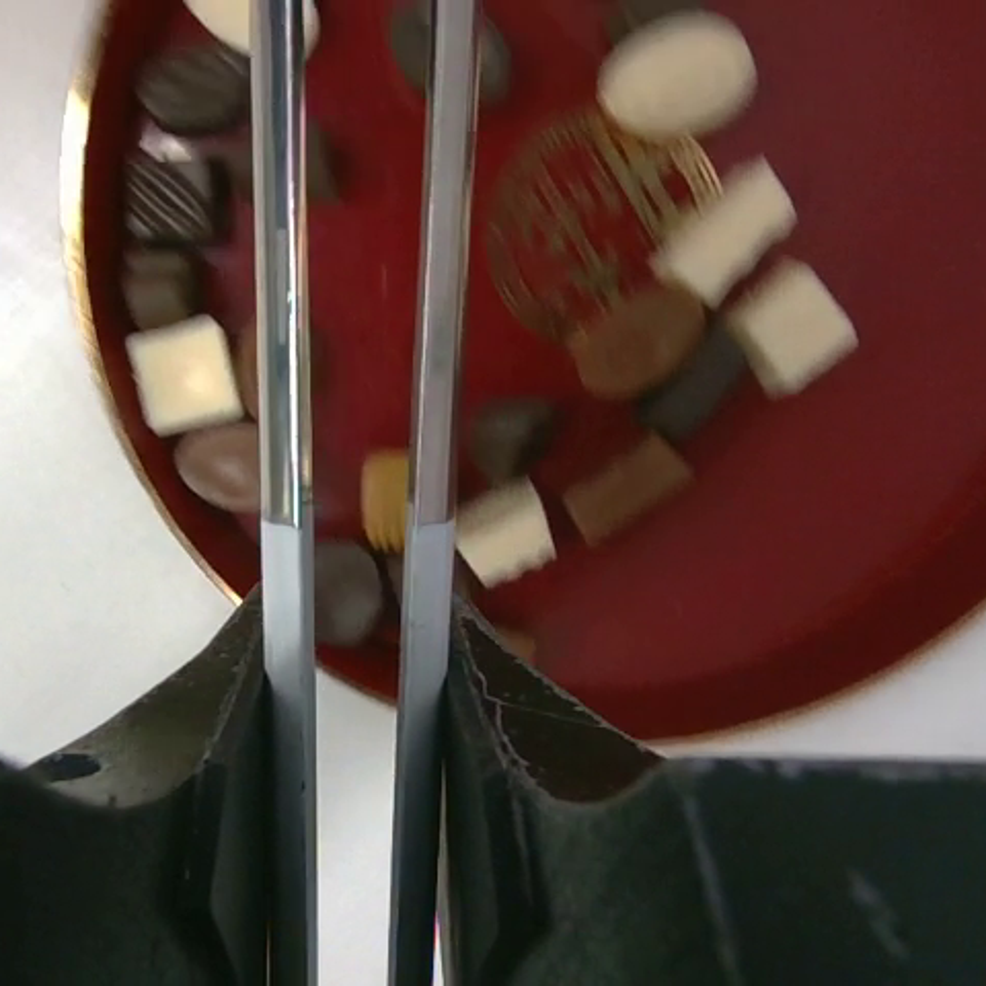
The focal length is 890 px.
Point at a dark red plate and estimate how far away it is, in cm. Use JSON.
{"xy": [978, 132], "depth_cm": 25.0}
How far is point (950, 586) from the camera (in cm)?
25.8
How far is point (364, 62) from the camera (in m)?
0.253
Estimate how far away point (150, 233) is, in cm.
25.3
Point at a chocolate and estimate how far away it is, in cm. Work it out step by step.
Position in the image: (611, 498)
Edge pixels: (574, 523), (677, 454)
Apparent span = √((677 − 574)² + (523 − 454)²) = 124 px
Real span ≈ 3.4 cm
Depth = focal length × real span ÷ apparent span = 890 × 3.4 ÷ 124 = 24.4 cm
